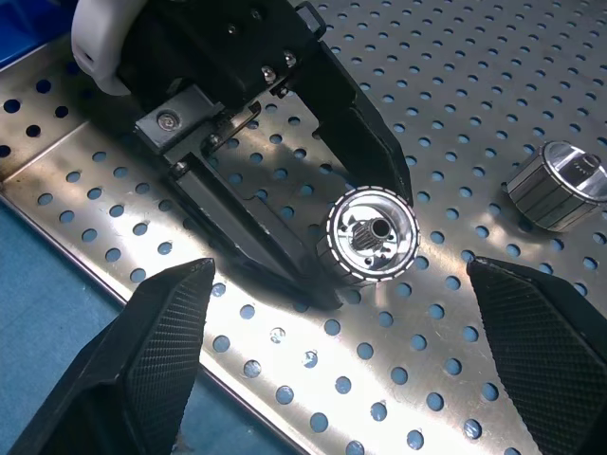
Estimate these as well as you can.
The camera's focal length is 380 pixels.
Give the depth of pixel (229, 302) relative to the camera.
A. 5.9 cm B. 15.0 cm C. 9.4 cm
B. 15.0 cm
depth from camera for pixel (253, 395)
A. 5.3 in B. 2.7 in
A. 5.3 in
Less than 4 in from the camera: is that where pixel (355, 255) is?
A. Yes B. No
B. No
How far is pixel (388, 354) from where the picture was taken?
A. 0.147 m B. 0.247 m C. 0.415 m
A. 0.147 m
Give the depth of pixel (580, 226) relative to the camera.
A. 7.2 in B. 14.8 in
A. 7.2 in
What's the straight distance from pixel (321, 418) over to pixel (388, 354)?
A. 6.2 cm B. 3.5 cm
B. 3.5 cm
